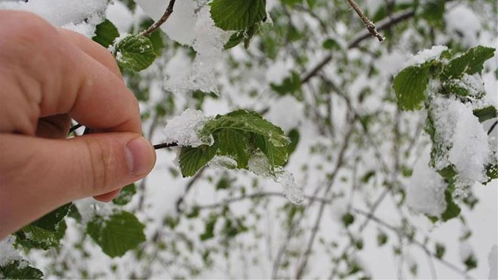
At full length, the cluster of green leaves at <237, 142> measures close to 46 mm.
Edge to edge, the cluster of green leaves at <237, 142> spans 25 mm.
